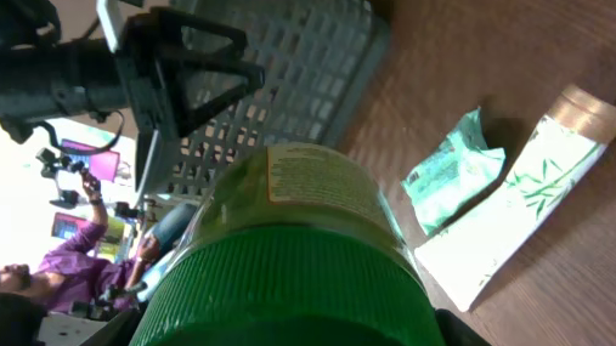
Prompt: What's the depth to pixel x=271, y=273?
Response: The camera depth at pixel x=271, y=273 is 7.1 cm.

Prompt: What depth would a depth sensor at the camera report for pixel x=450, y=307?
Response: Judging by eye, pixel x=450, y=307 is 40.5 cm from the camera.

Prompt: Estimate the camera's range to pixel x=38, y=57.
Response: Relative to the camera, pixel x=38, y=57 sits at a depth of 28.4 cm.

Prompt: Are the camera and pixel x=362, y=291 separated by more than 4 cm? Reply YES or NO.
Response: YES.

